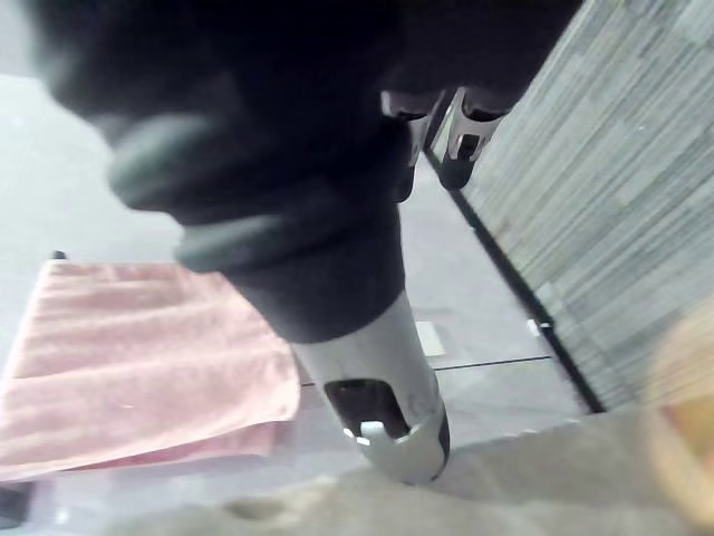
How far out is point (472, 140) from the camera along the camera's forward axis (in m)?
0.151

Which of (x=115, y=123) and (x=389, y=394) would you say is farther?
(x=389, y=394)

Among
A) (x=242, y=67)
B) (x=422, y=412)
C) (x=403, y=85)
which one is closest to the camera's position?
(x=242, y=67)

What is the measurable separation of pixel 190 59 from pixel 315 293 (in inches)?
1.58

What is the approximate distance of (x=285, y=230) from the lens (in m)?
0.056

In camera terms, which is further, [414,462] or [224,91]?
[414,462]

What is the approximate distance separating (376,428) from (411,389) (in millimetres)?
14

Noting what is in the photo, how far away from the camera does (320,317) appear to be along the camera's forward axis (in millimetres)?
70

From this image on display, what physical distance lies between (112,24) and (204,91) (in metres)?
0.011

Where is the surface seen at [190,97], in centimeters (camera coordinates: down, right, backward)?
(-2.5, -2.2, -4.6)

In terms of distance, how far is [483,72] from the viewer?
0.237 feet

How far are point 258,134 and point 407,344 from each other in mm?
58

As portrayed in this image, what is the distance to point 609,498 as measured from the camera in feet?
0.416

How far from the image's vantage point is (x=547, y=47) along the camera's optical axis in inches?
3.07

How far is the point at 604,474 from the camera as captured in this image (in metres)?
0.135

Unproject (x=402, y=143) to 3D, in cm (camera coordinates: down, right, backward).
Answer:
(-2.6, 1.0, -6.4)

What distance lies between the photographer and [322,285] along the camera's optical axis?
0.210 feet

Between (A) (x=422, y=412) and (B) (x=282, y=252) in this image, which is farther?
(A) (x=422, y=412)

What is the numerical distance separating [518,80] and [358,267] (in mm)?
64

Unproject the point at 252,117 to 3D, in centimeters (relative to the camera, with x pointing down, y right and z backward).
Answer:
(-2.2, -1.3, -4.6)

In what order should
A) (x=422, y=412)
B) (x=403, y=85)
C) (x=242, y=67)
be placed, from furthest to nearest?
(x=422, y=412)
(x=403, y=85)
(x=242, y=67)

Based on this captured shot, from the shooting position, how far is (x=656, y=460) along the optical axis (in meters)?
0.142

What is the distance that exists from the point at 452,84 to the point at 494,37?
0.038 feet
